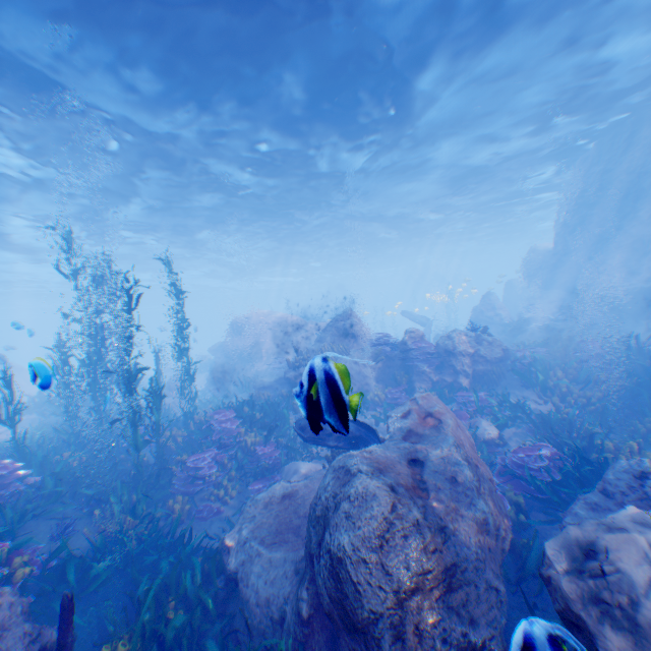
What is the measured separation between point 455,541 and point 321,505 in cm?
182

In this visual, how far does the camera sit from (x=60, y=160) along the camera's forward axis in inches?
580

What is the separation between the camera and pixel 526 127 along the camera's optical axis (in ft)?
53.1

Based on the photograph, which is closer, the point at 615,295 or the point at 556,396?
the point at 556,396

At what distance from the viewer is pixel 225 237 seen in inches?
1158

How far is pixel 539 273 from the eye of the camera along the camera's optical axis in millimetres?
24672

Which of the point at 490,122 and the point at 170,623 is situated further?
the point at 490,122

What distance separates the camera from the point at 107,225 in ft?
76.5

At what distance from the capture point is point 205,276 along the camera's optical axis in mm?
47750

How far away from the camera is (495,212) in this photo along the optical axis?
100 ft

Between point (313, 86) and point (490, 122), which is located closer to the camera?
point (313, 86)

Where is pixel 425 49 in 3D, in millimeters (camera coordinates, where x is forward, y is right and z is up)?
(10688, 3290, 9068)

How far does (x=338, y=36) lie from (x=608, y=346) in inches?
644

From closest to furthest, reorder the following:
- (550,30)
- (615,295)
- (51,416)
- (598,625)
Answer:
(598,625) < (550,30) < (51,416) < (615,295)

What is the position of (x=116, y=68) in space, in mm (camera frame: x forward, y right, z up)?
(10156, -6522, 8014)

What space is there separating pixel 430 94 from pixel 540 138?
870cm

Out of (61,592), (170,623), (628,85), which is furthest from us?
(628,85)

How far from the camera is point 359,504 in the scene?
4.24m

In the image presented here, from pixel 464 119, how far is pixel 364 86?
5668 mm

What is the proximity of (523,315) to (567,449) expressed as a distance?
1624 cm

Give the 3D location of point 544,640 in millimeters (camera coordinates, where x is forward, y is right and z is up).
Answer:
(1085, 731, -1049)

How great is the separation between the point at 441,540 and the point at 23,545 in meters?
8.01

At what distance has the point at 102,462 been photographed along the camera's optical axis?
10.2 meters
